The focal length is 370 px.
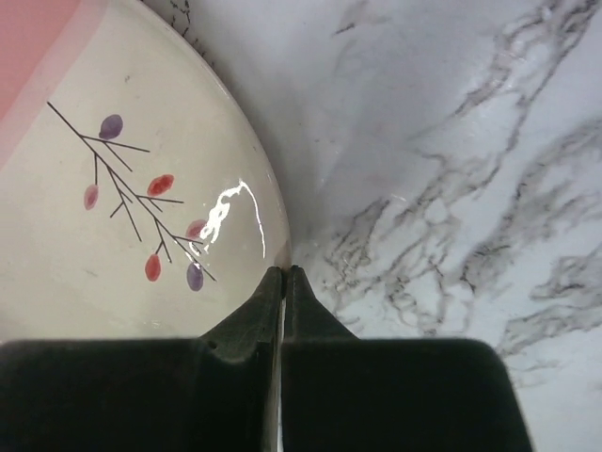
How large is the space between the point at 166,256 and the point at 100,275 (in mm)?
38

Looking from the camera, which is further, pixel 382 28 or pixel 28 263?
pixel 28 263

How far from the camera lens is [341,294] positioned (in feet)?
0.57

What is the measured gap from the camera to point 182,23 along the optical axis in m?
0.13

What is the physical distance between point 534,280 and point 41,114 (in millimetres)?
217

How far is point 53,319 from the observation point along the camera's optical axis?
19.5cm

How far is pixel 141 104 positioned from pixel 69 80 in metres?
0.03

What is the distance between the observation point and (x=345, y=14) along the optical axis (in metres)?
0.12

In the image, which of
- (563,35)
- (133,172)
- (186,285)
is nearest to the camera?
(563,35)

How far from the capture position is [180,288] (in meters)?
0.17

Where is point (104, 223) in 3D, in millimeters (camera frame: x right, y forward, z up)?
(-89, 165, 2)

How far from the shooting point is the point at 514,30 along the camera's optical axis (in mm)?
118

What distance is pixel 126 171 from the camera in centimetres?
15.4

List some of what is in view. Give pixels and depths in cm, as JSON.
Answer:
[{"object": "marble table", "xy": [451, 188], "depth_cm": 14.4}, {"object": "beige-pink round ceramic plate", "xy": [114, 188], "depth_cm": 15.8}]

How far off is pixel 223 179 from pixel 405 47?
83mm

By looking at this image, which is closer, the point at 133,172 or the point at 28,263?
the point at 133,172

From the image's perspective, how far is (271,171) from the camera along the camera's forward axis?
0.491 ft

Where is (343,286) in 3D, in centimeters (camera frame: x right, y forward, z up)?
(1.9, 17.1, -2.7)
